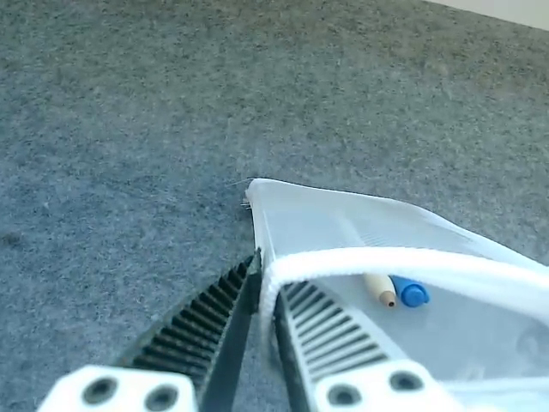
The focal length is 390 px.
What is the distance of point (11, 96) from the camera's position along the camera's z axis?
12.62 inches

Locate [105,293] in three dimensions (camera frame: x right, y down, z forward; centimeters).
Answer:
(-11.3, 5.9, 26.2)

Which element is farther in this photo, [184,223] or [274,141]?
[274,141]

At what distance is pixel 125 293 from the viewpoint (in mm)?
263

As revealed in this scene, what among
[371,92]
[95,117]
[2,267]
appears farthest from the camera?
[371,92]

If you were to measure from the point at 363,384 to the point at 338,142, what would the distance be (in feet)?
0.91

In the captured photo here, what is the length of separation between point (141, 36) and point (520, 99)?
36.4 cm

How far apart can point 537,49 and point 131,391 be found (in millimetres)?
493

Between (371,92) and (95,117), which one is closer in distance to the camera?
(95,117)

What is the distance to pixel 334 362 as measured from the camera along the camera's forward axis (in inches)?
3.32

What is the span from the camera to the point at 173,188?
299mm

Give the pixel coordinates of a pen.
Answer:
[399, 293]

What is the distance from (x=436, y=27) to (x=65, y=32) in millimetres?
364

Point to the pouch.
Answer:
[359,222]

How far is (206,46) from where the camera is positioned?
36.3 centimetres

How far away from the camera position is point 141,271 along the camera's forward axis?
0.27 m

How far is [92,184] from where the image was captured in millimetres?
294

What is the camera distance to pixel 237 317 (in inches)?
4.21

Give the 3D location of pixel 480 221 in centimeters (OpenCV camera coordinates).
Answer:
(16.6, 1.3, 31.3)
